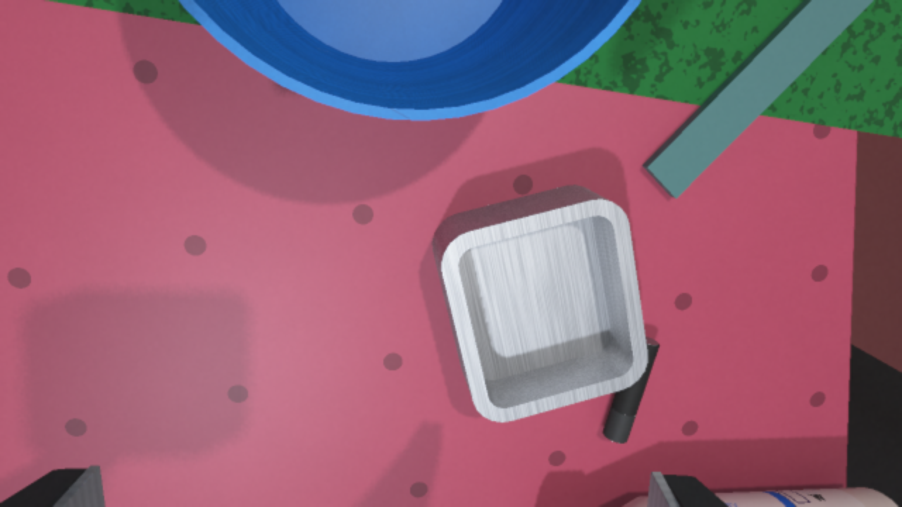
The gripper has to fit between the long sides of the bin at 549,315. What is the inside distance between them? 5.4 centimeters
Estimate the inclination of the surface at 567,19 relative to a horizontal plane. 86°
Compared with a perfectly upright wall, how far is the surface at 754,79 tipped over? 90°
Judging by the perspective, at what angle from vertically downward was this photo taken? 18°
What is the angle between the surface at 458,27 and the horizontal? 0°
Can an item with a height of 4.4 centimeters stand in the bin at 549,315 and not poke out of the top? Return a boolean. False
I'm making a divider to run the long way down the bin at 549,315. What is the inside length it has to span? 6.2 centimeters
